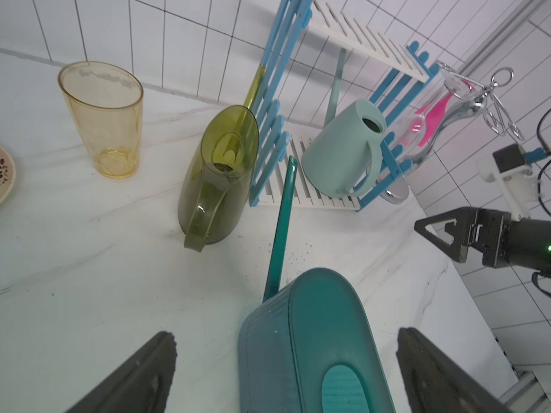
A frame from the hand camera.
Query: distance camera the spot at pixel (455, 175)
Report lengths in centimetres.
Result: The camera is 67.2 centimetres from the spot at pixel (455, 175).
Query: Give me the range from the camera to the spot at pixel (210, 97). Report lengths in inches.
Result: Its depth is about 23.0 inches.
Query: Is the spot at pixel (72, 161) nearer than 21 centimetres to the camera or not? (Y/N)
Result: N
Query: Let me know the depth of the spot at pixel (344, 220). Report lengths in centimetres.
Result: Approximately 54.7 centimetres.
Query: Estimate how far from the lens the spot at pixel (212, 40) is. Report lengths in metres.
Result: Roughly 0.487 metres from the viewpoint.
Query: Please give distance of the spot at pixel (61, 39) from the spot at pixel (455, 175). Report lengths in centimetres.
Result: Best guess: 97.0 centimetres.
